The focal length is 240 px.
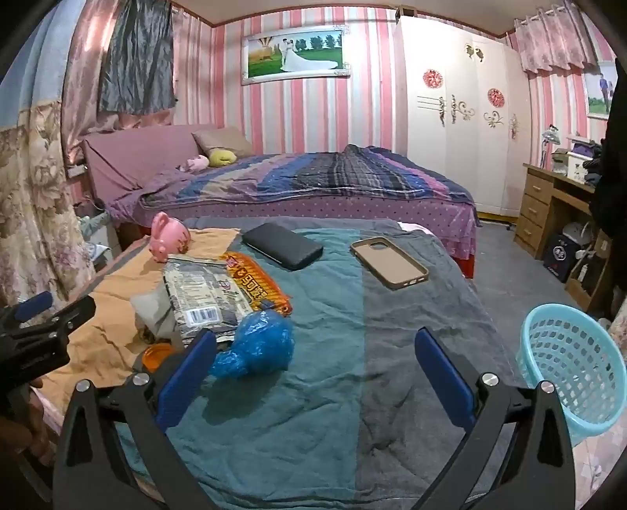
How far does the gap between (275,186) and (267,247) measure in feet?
2.186

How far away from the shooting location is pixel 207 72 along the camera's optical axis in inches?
87.70

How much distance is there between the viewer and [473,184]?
6.588 ft

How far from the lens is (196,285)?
9.37 inches

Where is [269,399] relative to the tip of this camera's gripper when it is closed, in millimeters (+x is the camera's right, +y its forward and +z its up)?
(-40, 53, -88)

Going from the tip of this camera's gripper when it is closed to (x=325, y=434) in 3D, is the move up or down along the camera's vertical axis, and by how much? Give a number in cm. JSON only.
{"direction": "down", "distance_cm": 10.4}

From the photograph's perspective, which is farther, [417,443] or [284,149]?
[284,149]

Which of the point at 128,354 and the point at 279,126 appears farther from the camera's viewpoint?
the point at 279,126

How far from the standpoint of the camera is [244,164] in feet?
5.764

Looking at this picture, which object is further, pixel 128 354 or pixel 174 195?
pixel 174 195

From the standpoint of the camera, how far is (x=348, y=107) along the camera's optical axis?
240.4cm

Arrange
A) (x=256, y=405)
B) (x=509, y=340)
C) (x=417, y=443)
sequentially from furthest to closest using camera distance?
(x=509, y=340), (x=256, y=405), (x=417, y=443)

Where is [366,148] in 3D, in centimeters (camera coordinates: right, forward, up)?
(60.4, 256.3, 126.9)

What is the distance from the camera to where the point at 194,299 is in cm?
22.1

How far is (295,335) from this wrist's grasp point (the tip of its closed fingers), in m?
0.142

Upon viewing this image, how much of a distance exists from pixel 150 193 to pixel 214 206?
19.95 inches

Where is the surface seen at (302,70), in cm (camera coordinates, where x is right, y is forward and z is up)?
(-14.0, 222.5, 221.4)

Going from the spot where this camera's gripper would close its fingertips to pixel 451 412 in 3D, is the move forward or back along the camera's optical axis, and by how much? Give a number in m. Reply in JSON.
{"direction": "back", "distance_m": 0.065}

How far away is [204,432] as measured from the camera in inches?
5.86

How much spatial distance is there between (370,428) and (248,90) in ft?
10.767

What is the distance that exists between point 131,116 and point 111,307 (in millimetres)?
1930

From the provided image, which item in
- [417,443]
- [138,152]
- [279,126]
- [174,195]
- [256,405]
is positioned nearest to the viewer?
[417,443]

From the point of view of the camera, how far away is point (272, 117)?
8.430 ft

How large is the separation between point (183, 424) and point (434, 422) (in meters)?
0.217

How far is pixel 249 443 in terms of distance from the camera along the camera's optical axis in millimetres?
145

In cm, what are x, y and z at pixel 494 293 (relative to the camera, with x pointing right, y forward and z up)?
(100.4, 105.9, -19.9)

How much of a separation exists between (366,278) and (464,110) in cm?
242.9
